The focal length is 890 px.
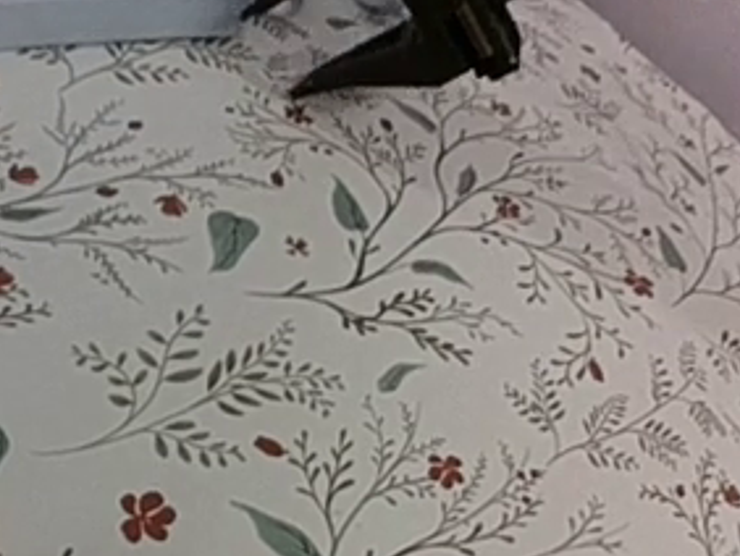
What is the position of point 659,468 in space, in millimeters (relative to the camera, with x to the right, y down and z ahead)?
(117, 73, 342)

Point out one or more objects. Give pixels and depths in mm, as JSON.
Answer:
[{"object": "desk", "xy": [518, 533], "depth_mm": 289}]

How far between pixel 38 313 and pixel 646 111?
0.444 m

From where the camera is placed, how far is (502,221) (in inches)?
16.12

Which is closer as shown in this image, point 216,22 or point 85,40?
point 85,40

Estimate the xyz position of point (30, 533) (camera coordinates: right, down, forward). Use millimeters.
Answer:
(-89, 67, 217)

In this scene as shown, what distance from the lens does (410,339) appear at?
0.330 m

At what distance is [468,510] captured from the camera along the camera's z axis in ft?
0.939

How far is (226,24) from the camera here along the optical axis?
41.2 centimetres

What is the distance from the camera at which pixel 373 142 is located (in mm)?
409

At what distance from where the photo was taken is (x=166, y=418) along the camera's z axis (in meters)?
0.261

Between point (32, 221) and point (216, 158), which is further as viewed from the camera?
point (216, 158)

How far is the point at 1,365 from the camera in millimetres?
248

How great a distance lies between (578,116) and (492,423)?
26.4cm

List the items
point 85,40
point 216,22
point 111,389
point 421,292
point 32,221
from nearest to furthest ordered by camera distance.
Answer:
1. point 111,389
2. point 32,221
3. point 421,292
4. point 85,40
5. point 216,22

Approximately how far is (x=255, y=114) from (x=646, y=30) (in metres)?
0.451

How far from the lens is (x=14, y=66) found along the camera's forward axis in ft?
1.130

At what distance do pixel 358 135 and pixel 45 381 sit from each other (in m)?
0.206
